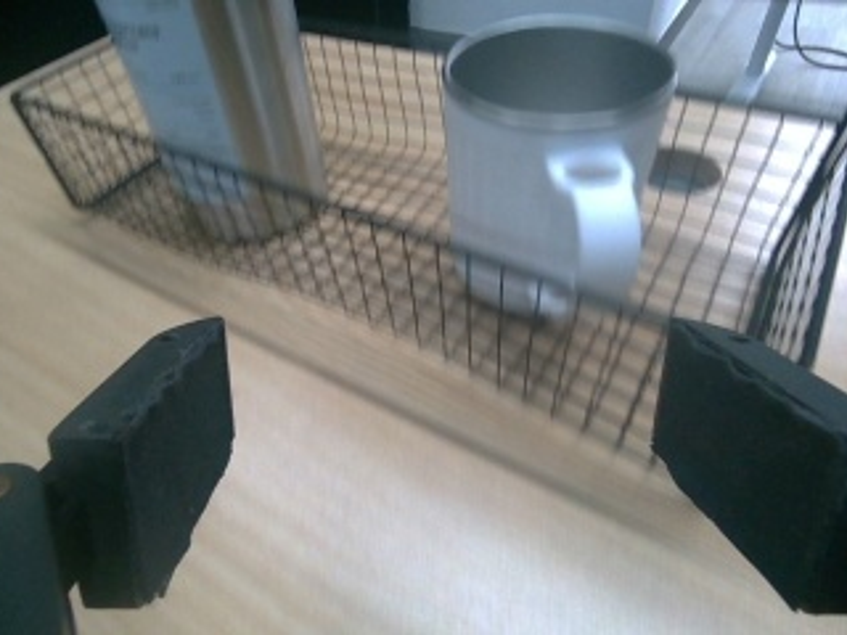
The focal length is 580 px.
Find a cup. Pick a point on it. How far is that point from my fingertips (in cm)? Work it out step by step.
Where the fingertips would meet: at (438, 350), depth: about 11.2 cm
Cup: at (559, 83), depth: about 25.8 cm
Forward = object depth - fingertip depth = 25.8 - 11.2 = 14.6 cm
Right of the fingertips: about 6.6 cm
Down from the fingertips: about -11.2 cm
Total distance = sqrt(forward^2 + right^2 + down^2) = sqrt(14.6^2 + 6.6^2 + (-11.2)^2) = 19.5 cm
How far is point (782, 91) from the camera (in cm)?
157.7
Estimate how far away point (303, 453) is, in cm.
23.2
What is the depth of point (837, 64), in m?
1.641
